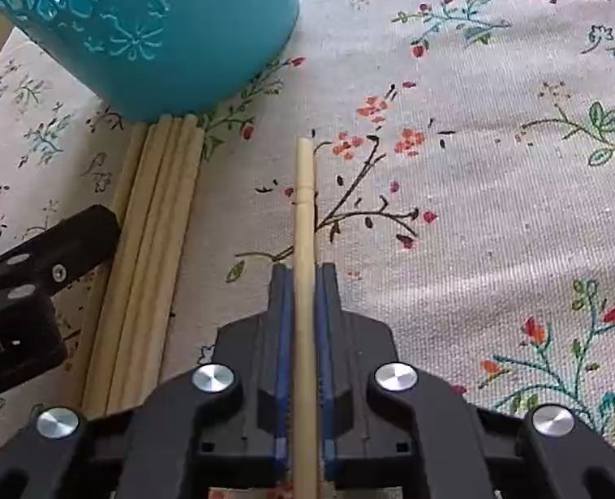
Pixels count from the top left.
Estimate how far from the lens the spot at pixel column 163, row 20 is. approx. 147 millimeters
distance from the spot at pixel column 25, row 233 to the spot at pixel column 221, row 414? approx. 168 millimeters
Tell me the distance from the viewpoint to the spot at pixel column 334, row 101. approx. 162 millimeters
